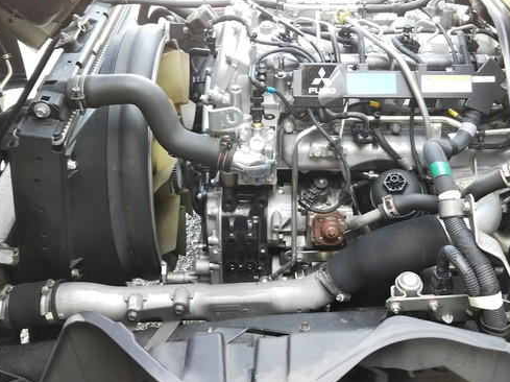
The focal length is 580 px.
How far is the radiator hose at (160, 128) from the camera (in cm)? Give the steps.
Endpoints: (72, 77), (232, 161)
Physical size ≈ 29.6 cm
Size in the image = √((232 - 72)² + (161 - 77)²) = 181 px
Depth = focal length · physical size / size in the image = 580 · 29.6 / 181 = 94.9 cm
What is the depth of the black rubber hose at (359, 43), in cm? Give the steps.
Endpoints: (353, 27), (364, 63)
Physical size ≈ 6.3 cm
Size in the image = √((364 - 353)² + (63 - 27)²) = 38 px
Depth = focal length · physical size / size in the image = 580 · 6.3 / 38 = 96.2 cm
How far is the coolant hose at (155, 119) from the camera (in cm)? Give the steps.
Endpoints: (69, 80), (230, 168)
Physical size ≈ 30.1 cm
Size in the image = √((230 - 69)² + (168 - 80)²) = 183 px
Depth = focal length · physical size / size in the image = 580 · 30.1 / 183 = 95.4 cm
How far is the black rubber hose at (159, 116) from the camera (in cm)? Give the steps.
Endpoints: (73, 78), (231, 164)
Physical size ≈ 29.5 cm
Size in the image = √((231 - 73)² + (164 - 78)²) = 180 px
Depth = focal length · physical size / size in the image = 580 · 29.5 / 180 = 95.1 cm
